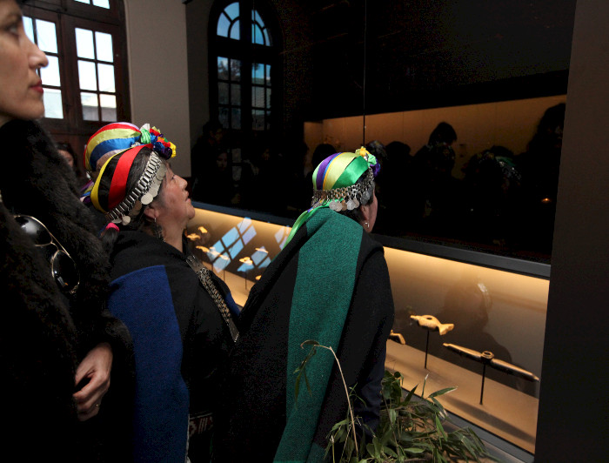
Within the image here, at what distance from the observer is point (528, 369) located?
171 cm

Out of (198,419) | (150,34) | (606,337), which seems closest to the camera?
(606,337)

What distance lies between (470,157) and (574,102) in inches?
52.4

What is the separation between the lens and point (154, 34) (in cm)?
398

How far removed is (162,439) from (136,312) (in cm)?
38

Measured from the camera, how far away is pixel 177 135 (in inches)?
173

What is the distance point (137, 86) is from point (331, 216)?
3760mm

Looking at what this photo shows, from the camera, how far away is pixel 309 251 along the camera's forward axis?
3.39ft

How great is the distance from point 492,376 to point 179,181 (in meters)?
1.79

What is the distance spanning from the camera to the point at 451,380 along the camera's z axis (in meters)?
2.01

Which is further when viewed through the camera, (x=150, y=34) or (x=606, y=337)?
(x=150, y=34)

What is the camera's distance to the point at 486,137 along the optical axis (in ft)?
6.31

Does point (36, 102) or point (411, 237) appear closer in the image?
point (36, 102)

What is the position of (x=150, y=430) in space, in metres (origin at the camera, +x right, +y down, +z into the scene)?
(-0.44, 0.57, 1.04)

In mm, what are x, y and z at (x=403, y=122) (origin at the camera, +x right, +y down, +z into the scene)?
(630, -697, 2291)

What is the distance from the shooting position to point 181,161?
14.8 feet

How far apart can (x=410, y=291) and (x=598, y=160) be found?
1.68 metres

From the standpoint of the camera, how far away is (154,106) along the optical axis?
4.21m

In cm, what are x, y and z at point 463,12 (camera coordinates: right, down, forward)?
(86, -118, 194)

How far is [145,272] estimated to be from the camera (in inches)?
42.9

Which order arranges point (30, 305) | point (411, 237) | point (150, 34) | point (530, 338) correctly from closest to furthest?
point (30, 305)
point (530, 338)
point (411, 237)
point (150, 34)

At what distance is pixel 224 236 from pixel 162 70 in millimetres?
2034

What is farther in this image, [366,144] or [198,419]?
[366,144]
